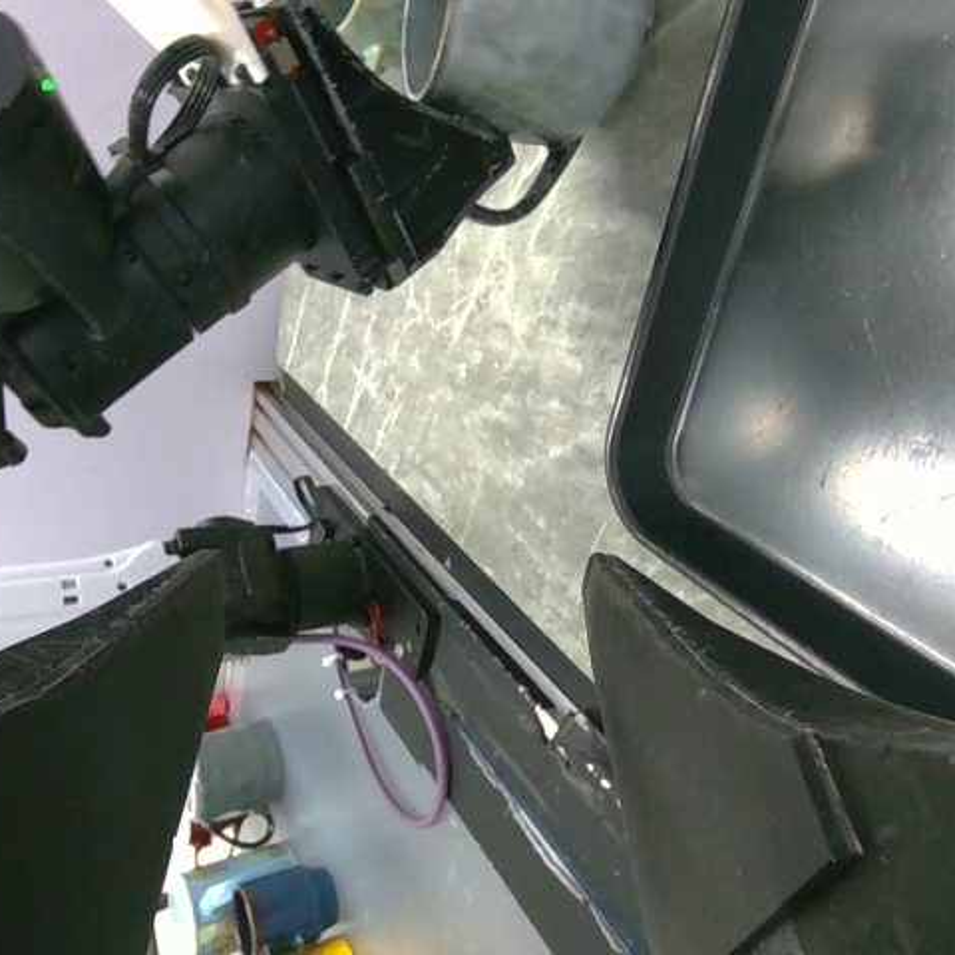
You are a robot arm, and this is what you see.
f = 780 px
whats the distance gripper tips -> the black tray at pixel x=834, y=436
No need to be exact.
191mm.
